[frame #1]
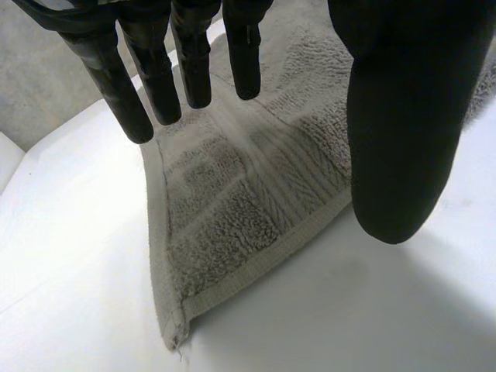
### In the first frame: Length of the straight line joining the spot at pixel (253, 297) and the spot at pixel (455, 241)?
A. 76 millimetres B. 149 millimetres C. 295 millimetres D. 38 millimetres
A

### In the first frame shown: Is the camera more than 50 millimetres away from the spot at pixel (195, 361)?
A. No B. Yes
B

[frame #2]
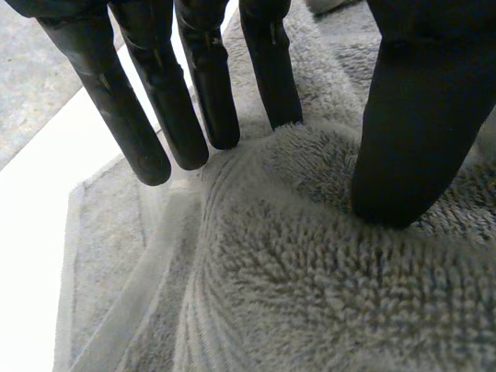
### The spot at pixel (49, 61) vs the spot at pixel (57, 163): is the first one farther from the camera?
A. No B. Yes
B

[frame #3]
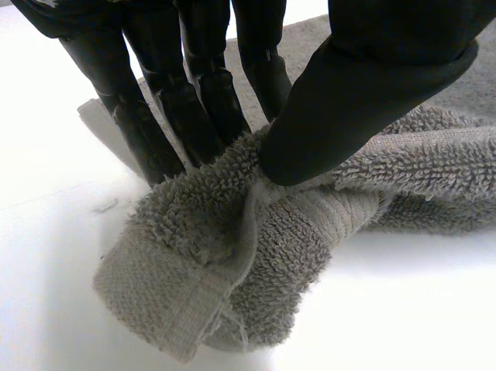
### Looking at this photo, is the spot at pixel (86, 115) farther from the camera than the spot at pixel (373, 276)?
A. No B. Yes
B

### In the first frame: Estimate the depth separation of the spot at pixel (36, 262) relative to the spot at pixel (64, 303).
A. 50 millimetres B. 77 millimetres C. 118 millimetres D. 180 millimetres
A

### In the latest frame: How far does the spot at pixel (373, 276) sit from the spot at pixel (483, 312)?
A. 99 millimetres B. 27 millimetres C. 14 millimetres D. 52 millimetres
D

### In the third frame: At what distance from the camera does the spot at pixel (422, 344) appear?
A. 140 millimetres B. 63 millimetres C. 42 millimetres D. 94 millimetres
A

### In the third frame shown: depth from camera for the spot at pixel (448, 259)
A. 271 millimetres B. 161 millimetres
B

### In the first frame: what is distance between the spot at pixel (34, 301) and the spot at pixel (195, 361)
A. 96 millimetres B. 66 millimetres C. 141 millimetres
C

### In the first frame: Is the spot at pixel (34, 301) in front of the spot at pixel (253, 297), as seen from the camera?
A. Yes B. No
B

